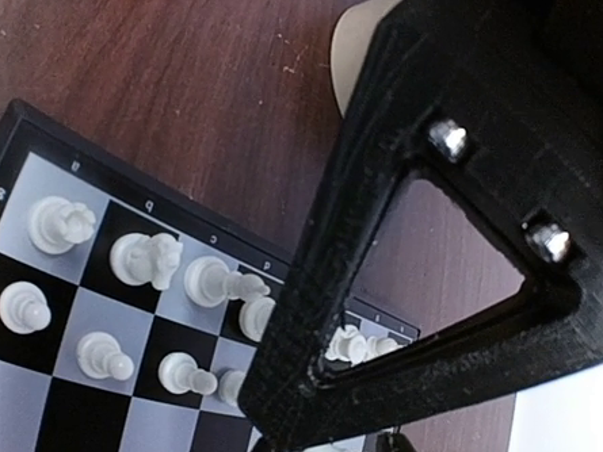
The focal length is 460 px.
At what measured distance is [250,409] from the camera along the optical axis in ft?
0.271

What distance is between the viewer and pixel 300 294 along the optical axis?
77 mm

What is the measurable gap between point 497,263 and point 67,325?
1.500ft

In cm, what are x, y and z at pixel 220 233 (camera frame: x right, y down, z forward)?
(-3.3, 0.3, 18.5)

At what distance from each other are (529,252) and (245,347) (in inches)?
5.89

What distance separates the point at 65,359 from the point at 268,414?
89 mm

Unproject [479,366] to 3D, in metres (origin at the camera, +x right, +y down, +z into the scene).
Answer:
(0.027, 0.021, 0.064)

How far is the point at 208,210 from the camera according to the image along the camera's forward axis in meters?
0.181

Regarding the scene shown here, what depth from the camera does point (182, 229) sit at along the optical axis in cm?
17.1

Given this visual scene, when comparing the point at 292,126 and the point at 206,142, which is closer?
the point at 206,142

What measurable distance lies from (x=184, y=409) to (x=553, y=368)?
0.145 metres

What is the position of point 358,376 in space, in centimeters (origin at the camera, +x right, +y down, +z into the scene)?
(1.0, 2.7, 7.8)

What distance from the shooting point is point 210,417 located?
0.575 ft

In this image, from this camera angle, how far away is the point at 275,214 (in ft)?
0.760

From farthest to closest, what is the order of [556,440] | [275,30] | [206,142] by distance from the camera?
[556,440]
[275,30]
[206,142]

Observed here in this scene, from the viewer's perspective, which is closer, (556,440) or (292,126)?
(292,126)

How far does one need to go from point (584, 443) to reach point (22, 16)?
0.710m

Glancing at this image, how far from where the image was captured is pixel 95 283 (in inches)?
5.67

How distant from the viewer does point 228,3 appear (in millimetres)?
210

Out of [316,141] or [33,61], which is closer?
[33,61]

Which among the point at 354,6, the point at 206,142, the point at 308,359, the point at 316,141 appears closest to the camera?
the point at 308,359

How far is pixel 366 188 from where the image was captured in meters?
0.068

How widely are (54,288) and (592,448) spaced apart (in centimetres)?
65.3
